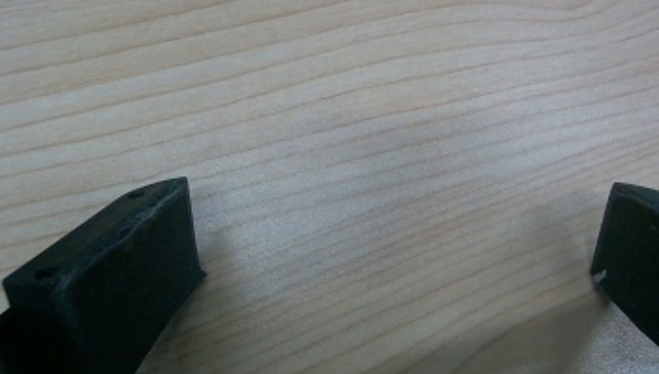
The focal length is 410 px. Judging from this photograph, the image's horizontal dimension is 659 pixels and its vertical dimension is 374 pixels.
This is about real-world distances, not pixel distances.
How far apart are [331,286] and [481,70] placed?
7.7 centimetres

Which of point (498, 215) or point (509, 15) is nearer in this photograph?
point (498, 215)

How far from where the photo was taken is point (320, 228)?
10.3 centimetres

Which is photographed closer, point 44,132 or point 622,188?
point 622,188

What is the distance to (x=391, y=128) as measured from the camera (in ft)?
0.371

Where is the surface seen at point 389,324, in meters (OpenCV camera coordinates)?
(0.014, 0.031, 0.092)

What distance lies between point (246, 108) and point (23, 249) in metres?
0.065

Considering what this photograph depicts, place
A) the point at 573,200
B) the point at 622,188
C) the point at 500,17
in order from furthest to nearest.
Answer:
the point at 500,17 > the point at 573,200 > the point at 622,188

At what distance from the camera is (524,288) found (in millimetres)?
93

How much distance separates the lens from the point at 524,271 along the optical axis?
3.72 inches

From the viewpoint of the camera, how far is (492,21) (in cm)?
12.5

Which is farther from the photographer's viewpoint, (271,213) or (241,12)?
(241,12)

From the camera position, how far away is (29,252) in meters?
0.105

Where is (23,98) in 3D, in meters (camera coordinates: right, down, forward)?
(-0.089, -0.026, 0.124)

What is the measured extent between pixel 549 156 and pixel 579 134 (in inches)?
0.48

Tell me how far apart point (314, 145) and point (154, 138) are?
0.045 meters

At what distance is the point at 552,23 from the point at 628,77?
0.028 m

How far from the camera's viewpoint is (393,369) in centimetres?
8.8

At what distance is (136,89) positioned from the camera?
0.403 ft

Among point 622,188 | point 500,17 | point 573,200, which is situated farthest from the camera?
point 500,17

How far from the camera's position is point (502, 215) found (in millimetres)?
101

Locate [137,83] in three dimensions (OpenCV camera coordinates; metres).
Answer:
(-0.056, -0.031, 0.124)

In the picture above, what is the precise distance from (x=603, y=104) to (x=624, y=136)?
0.44 inches
